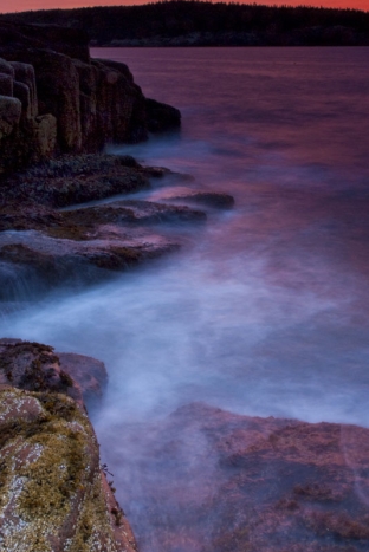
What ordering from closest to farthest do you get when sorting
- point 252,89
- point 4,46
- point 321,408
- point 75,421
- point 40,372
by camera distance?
1. point 75,421
2. point 40,372
3. point 321,408
4. point 4,46
5. point 252,89

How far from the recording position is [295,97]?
93.1 feet

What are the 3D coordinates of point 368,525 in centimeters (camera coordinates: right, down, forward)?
(105, 142, 355)

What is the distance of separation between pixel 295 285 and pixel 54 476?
669 centimetres

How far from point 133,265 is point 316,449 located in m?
4.14

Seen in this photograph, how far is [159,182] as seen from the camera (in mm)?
11990

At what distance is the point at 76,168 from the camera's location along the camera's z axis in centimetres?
1110

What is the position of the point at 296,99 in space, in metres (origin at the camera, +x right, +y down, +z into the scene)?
(5.12, -8.08, 27.59)

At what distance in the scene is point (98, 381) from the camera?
529 centimetres

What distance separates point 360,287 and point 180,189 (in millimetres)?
4801

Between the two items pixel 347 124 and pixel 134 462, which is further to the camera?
pixel 347 124

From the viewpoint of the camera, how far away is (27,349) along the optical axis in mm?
4605

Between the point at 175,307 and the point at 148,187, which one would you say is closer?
the point at 175,307

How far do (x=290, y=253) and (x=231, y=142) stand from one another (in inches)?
367

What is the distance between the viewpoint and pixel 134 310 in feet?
23.9

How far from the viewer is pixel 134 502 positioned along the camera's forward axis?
4.10 metres

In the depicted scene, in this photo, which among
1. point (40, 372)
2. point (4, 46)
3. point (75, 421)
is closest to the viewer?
point (75, 421)

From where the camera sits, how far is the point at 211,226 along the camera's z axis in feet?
33.6

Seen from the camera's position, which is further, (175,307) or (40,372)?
(175,307)

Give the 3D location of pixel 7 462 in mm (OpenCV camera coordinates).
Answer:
(-585, 617, 2095)

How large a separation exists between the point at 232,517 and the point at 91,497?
6.09 feet

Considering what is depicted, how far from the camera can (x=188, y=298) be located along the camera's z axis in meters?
7.81

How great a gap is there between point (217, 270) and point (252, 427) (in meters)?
4.29
